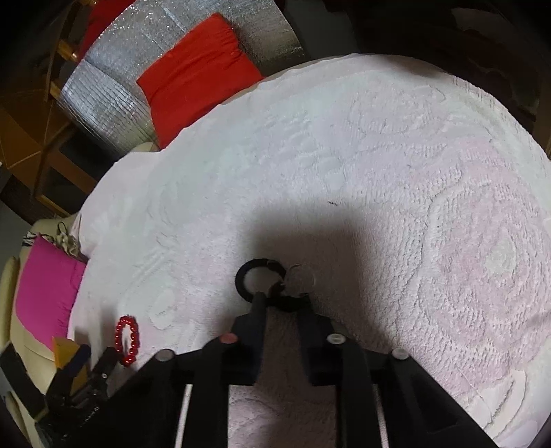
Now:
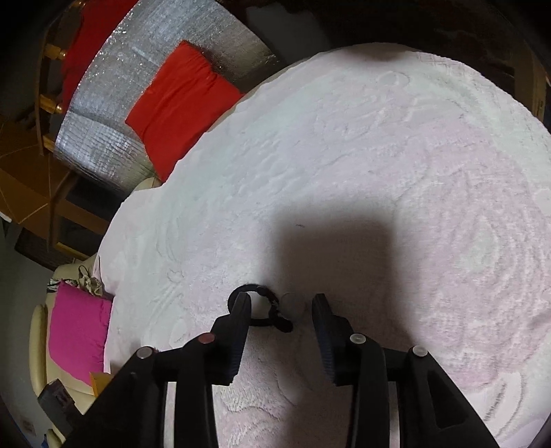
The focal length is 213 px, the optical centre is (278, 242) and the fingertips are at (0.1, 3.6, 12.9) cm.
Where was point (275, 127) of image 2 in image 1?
[306, 108]
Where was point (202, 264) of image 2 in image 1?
[204, 229]
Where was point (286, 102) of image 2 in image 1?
[319, 88]
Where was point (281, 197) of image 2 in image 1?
[311, 173]
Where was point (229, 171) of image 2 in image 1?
[248, 141]
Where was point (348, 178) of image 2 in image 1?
[387, 167]
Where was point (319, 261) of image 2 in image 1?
[352, 242]
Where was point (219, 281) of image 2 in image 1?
[224, 250]
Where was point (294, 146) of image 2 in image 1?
[328, 128]
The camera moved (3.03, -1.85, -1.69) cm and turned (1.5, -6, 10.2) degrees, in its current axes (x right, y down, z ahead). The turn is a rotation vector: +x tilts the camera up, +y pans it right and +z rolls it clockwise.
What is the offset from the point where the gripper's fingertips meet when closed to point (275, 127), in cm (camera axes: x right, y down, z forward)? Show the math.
Same point in image 1: (306, 108)
Lens distortion: significant, but it mostly cancels in the depth
Corrected for the turn = (306, 108) rotated by (-1.5, 6, -10.2) degrees = (304, 109)
Parallax in x = 304 - 275 = 29 px
Pixels from centre = 304 - 278 = 26 px
Depth = (focal length * move right - pixels from centre * move ahead) / parallax = (213 * 3.03 - 26 * (-1.69)) / 29 = (645.39 - (-43.94)) / 29 = 689.33 / 29 = 23.8 cm
Right of the camera ~ -0.4 cm
Down from the camera ~ -14.4 cm
From the fingertips = (right, down, depth) - fingertips = (-0.4, -14.4, 23.8) - (0.1, 3.6, 12.9) = (-0.5, -18.0, 10.9) cm
Between the fingers? no
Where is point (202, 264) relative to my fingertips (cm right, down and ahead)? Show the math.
Same point in image 1: (204, 229)
Lens distortion: small
Corrected for the turn = (204, 229) rotated by (-1.5, 6, -10.2) degrees = (228, 246)
Parallax in x = 228 - 202 = 26 px
Pixels from centre = 228 - 278 = -50 px
Depth = (focal length * move right - pixels from centre * move ahead) / parallax = (213 * 3.03 - (-50) * (-1.69)) / 26 = (645.39 - 84.5) / 26 = 560.89 / 26 = 21.6 cm
Right of the camera ~ -8.1 cm
Down from the camera ~ 2.3 cm
From the fingertips = (right, down, depth) - fingertips = (-8.1, 2.3, 21.6) - (0.1, 3.6, 12.9) = (-8.2, -1.3, 8.7) cm
Between the fingers? no
